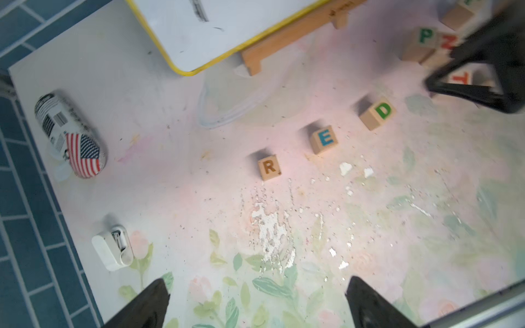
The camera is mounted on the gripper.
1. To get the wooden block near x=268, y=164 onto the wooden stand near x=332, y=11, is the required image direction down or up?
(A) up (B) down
A
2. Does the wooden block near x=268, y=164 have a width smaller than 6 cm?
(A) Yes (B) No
A
